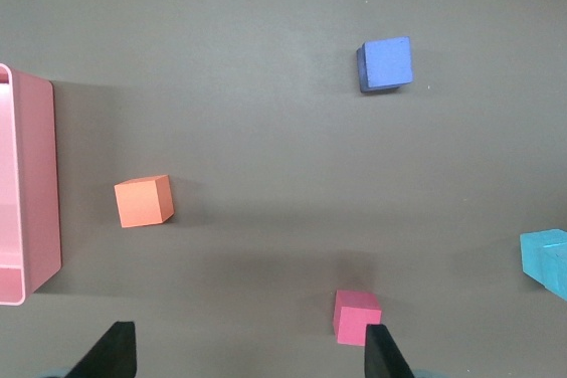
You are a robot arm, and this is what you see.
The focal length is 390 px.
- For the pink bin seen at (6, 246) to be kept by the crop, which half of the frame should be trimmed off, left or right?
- right
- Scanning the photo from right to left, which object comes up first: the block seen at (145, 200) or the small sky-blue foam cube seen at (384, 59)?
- the small sky-blue foam cube
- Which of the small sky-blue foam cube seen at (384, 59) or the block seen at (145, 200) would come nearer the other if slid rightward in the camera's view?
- the block
